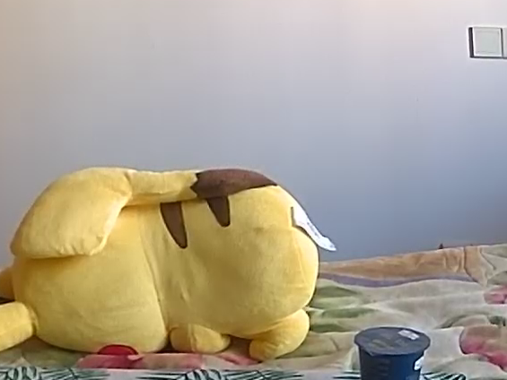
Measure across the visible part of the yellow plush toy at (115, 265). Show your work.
True span ≈ 21.6 cm
Opposite edges: (114, 168), (117, 344)
Span in the image = sqrt((117 - 114)^2 + (344 - 168)^2) = 176 px
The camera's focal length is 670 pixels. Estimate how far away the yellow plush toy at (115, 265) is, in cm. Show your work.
Depth = focal length * true span / span in the image = 670 * 21.6 / 176 = 82.2 cm
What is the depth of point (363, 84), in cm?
168.4
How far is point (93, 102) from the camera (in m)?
1.78
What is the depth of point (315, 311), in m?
0.89
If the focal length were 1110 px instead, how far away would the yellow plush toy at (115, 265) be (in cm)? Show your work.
Depth = focal length * true span / span in the image = 1110 * 21.6 / 176 = 136.2 cm
